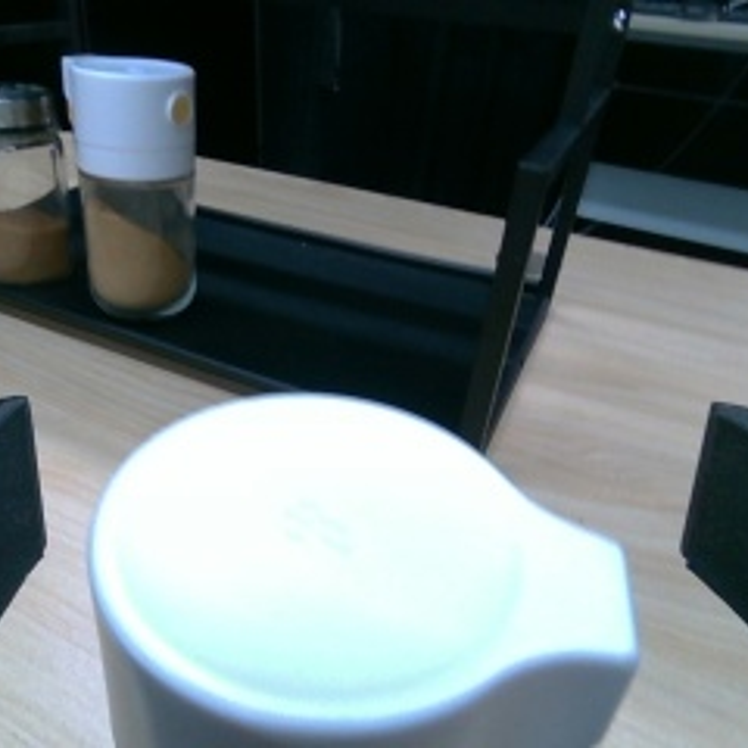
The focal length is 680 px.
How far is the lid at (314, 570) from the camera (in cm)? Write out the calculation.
True span ≈ 6.0 cm
Endpoints: (88, 570), (624, 570)
Apparent span = 624 - 88 = 536 px
Distance from the camera = focal length × true span / apparent span = 680 × 6.0 / 536 = 7.6 cm
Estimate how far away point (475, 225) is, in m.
0.547
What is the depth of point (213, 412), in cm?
9.9
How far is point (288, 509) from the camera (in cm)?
8.3
